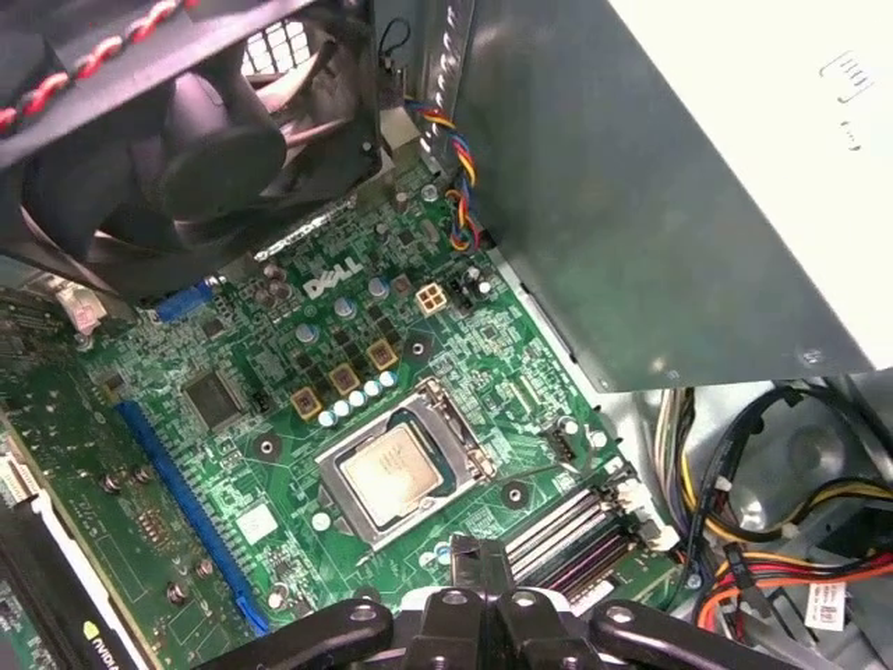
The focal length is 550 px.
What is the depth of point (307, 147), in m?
0.181
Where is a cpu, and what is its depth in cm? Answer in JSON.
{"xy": [388, 468], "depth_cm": 22.6}
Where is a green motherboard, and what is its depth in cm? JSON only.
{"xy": [265, 517], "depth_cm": 22.5}
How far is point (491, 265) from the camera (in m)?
0.248
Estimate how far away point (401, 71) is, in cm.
21.8
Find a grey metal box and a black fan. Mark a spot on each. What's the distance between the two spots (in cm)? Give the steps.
Grey metal box: pixel (656, 210), depth ≈ 13.7 cm
Black fan: pixel (183, 126), depth ≈ 12.6 cm
Difference in the image plane ≈ 11.4 cm
Depth difference = 13.7 - 12.6 = 1.1 cm
Straight-line distance = √(difference in the image plane² + depth difference²) = √(11.4² + 1.1²) = 11.5 cm
